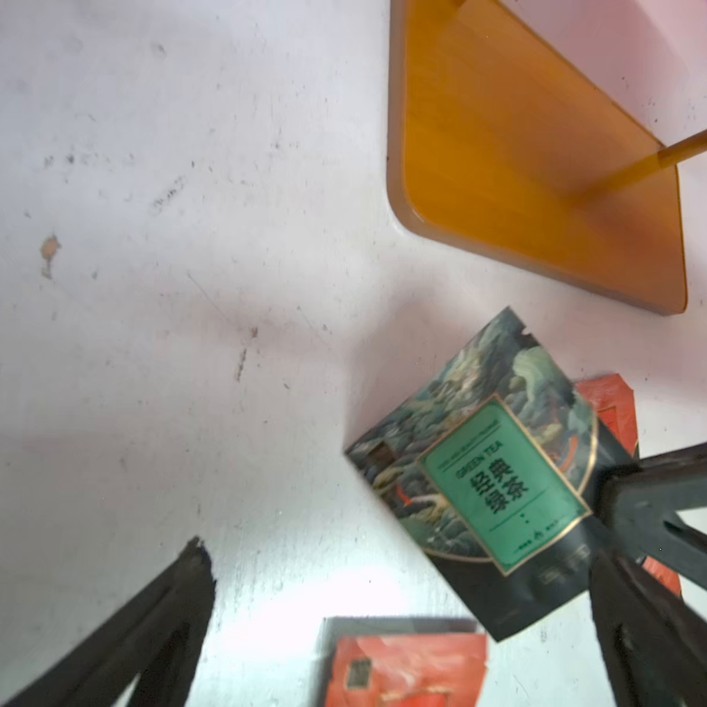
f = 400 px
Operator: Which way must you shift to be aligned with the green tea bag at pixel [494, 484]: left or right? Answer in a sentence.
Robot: That's right.
